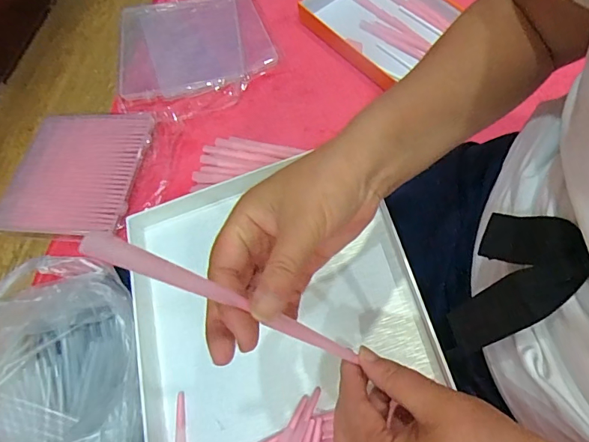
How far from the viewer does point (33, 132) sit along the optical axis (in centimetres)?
75.5

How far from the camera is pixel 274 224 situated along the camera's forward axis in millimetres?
266

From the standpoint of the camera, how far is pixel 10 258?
2.186 ft

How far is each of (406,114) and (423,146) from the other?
0.090 feet

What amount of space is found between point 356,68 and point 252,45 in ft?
0.604

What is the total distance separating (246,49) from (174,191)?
28.3cm

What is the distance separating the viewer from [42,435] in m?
0.453

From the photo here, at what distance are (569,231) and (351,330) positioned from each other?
0.676ft

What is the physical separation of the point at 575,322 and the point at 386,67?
57.5 centimetres

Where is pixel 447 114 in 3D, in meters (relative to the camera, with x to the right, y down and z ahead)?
(0.109, -0.076, 0.297)

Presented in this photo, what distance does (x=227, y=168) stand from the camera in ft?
2.077

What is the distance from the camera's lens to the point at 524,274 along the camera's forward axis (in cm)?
24.7

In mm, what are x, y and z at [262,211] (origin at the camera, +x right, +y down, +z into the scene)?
(-19, -6, 268)

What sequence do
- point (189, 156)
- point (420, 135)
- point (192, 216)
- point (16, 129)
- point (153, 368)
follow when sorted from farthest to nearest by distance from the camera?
point (16, 129), point (189, 156), point (192, 216), point (153, 368), point (420, 135)

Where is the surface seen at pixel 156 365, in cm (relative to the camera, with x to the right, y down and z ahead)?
(-12.5, 13.2, 42.6)

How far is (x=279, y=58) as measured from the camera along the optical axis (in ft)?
2.426

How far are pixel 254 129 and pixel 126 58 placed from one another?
0.269 m

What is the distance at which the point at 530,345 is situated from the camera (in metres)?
0.264

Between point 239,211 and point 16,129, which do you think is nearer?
point 239,211

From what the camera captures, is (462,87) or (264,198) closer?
(264,198)

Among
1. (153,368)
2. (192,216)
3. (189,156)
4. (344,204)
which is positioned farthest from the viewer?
(189,156)

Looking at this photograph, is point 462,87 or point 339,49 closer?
point 462,87

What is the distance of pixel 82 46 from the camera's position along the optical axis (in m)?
0.828
